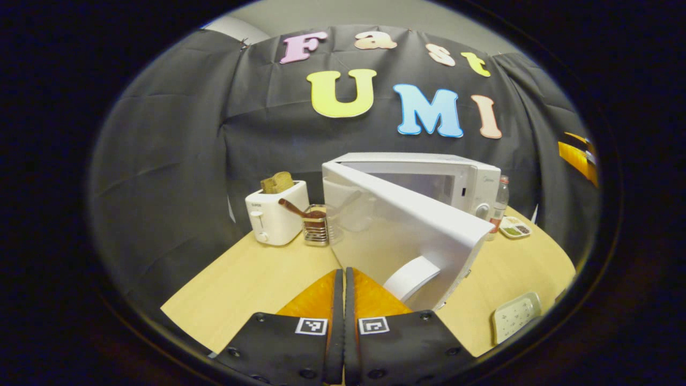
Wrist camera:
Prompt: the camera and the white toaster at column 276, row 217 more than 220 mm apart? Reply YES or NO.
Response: YES

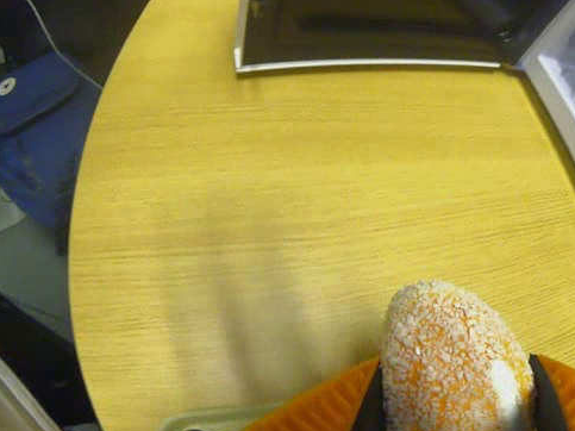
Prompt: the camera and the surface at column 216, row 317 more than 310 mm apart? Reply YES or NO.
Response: NO

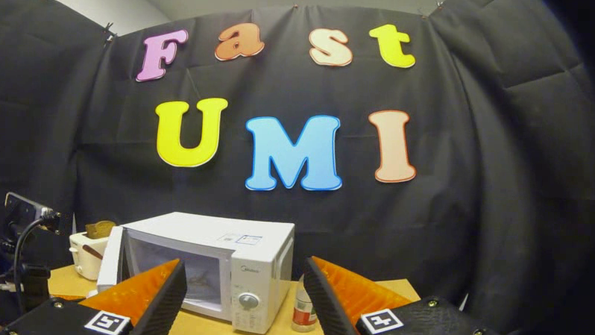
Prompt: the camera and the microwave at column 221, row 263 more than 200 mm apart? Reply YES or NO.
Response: YES

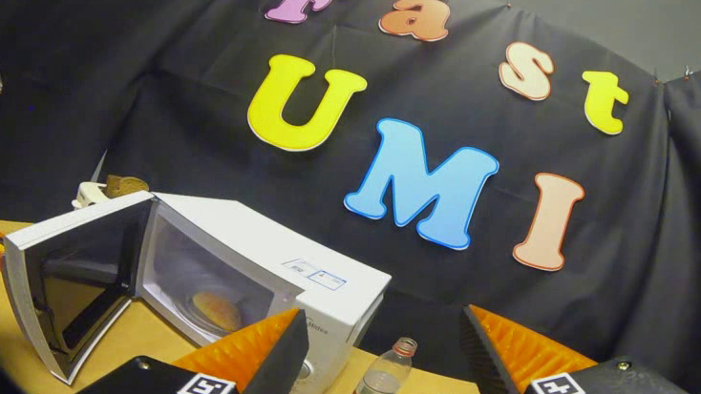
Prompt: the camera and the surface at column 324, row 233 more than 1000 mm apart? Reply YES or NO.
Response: NO

